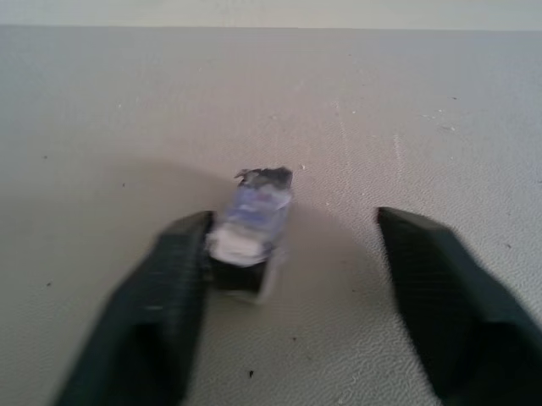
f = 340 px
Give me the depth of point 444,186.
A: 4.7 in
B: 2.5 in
A

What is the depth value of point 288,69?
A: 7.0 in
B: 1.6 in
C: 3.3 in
A

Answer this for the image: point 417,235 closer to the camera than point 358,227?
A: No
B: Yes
B

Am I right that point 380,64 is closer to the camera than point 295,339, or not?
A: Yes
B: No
B

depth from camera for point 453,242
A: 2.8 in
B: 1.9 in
A

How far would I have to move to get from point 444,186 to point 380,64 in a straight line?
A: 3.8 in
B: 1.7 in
A

